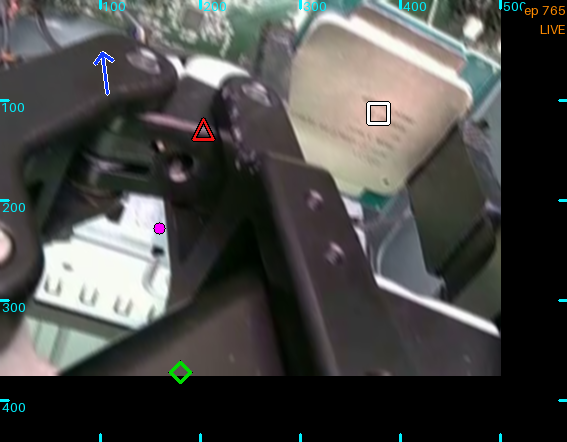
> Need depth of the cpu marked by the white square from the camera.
Somewhere near 0.139 m.
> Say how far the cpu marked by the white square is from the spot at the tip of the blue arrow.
My estimate is 0.064 m.
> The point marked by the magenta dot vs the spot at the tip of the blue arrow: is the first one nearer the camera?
No.
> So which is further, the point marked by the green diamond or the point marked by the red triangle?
That would be the point marked by the red triangle.
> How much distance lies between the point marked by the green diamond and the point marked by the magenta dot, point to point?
Looks like 0.257 m.
